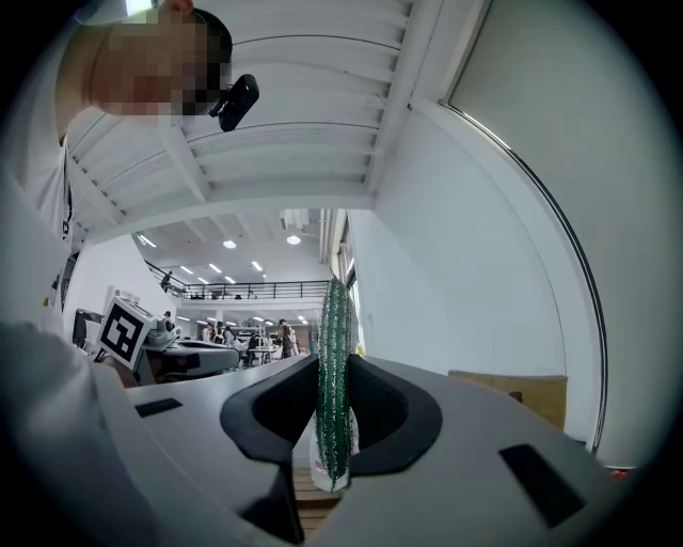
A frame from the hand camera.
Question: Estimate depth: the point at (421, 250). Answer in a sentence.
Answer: The point at (421, 250) has a depth from the camera of 106 centimetres.

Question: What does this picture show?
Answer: A fisheye view shows a black-fingered gripper holding a long, green, bumpy object upright in a large white indoor space, with a person leaning in at the upper left and people and equipment in the background.

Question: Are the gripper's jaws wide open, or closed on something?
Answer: The gripper's jaws are closed on something.

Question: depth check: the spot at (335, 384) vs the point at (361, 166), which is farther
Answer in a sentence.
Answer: In terms of distance to the camera, between the spot at (335, 384) and the point at (361, 166) the larger belongs to the point at (361, 166).

